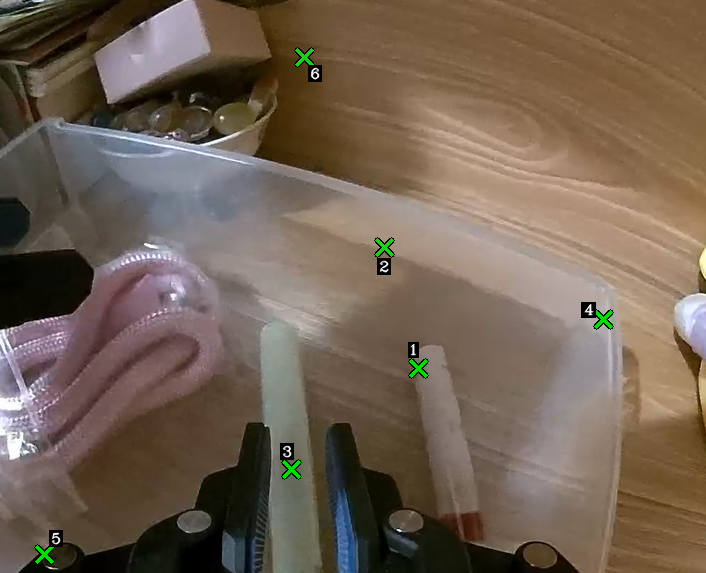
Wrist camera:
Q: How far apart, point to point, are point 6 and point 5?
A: Roughly 26.6 cm in a straight line.
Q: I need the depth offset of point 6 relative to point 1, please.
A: Roughly 6.2 cm.
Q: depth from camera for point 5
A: Approximately 5.3 cm.
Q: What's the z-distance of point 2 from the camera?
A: Somewhere near 15.7 cm.
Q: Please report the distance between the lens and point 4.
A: It's roughly 12.6 cm from the lens.
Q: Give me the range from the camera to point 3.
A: I'd say 13.9 cm.
